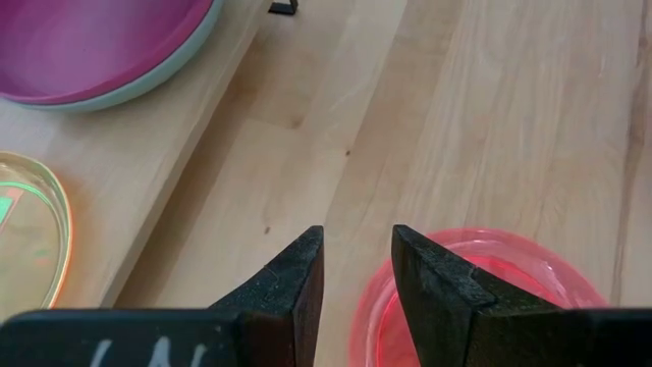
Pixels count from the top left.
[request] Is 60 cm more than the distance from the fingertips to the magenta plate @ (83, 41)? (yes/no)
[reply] yes
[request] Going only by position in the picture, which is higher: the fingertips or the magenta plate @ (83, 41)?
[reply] the magenta plate @ (83, 41)
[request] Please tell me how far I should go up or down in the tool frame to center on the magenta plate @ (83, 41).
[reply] up: 7.4 cm
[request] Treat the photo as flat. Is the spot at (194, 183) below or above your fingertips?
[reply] above
